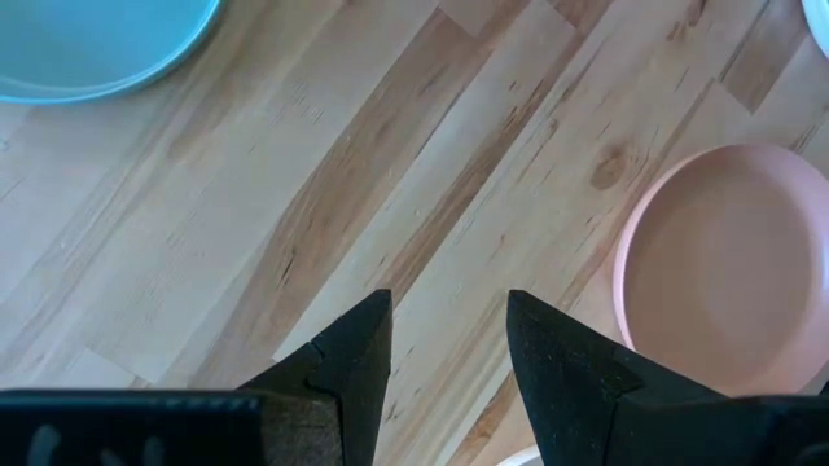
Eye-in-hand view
[INFO] fingertip distance (the pale blue-green plate located at <87, 49>): 244mm.
